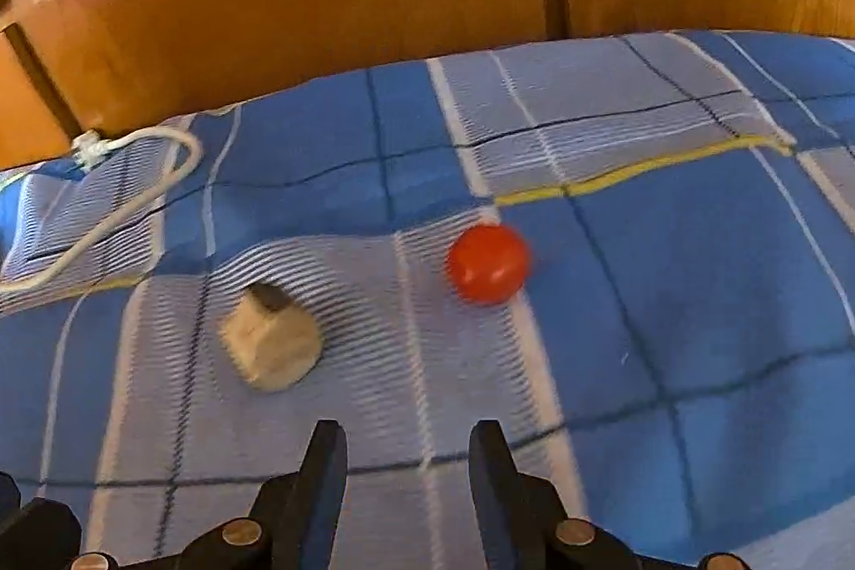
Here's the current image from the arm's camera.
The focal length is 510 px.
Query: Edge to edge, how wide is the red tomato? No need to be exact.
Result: 3 cm
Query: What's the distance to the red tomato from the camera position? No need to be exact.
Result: 17 cm
